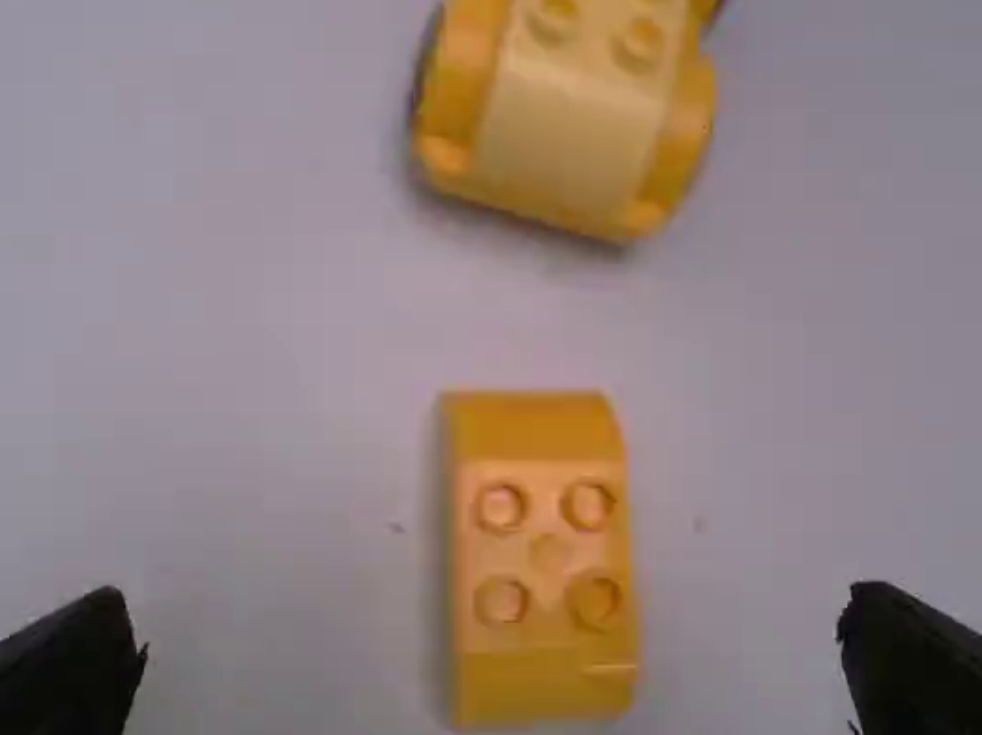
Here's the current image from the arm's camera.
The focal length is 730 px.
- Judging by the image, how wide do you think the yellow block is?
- about 3.3 cm
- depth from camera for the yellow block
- about 12.8 cm
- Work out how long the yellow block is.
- about 5.9 cm
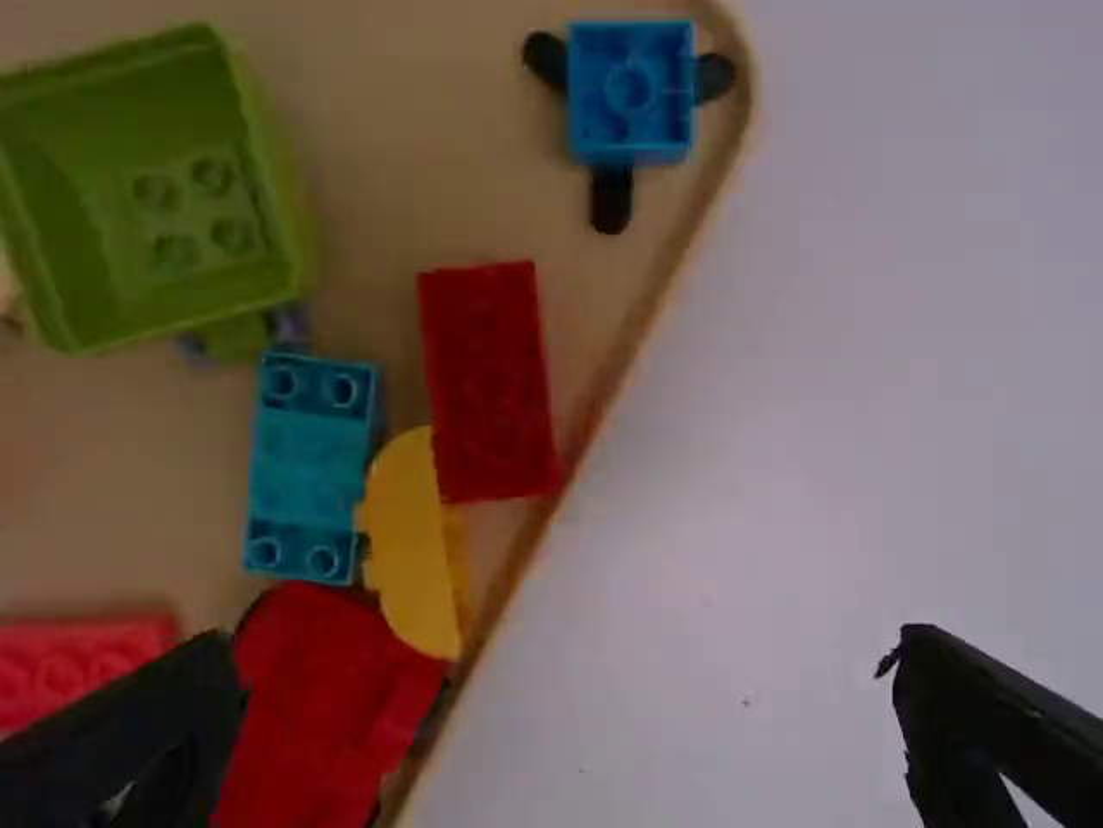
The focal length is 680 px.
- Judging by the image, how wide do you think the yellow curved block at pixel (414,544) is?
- about 2.2 cm
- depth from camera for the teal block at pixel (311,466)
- about 18.8 cm
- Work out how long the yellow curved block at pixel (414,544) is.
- about 6.0 cm
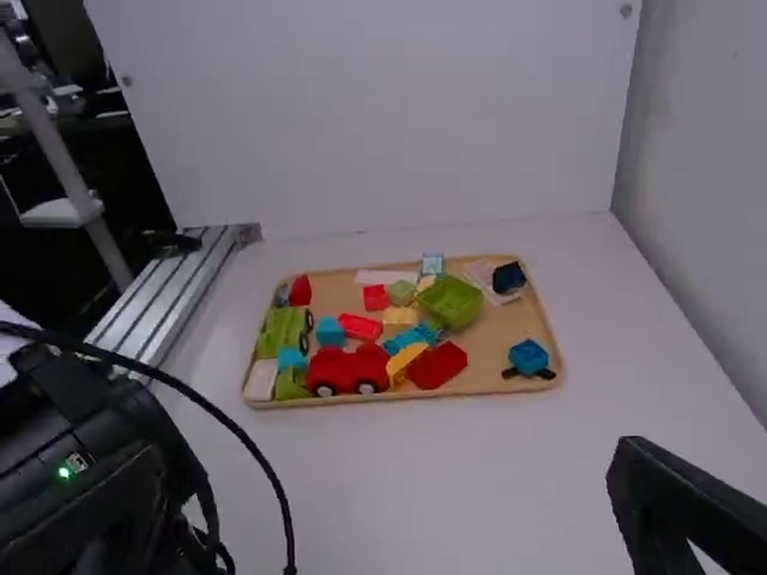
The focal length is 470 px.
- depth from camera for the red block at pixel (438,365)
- about 53.5 cm
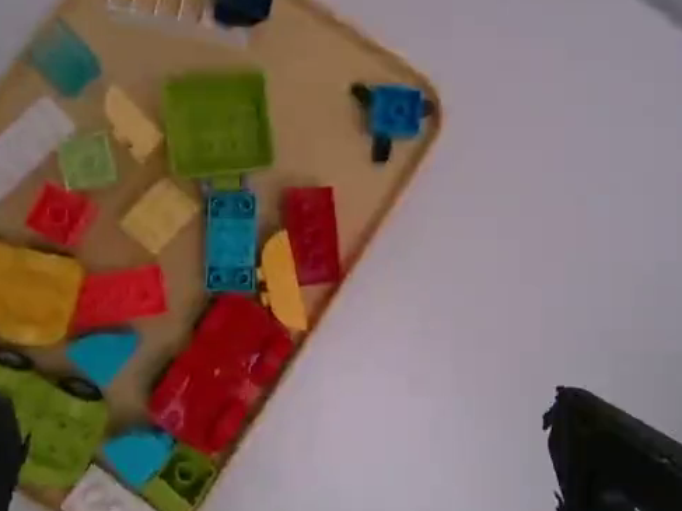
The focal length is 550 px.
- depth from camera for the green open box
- about 35.0 cm
